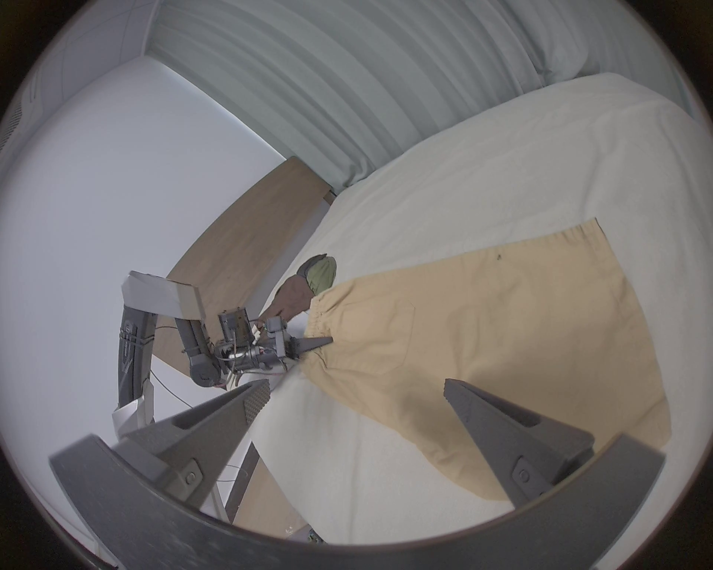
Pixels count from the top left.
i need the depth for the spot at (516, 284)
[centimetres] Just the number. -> 17.8
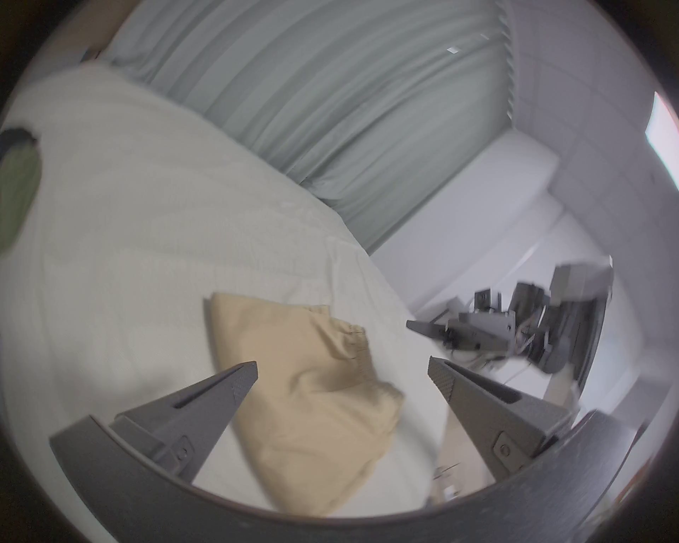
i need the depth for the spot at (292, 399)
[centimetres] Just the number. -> 16.3
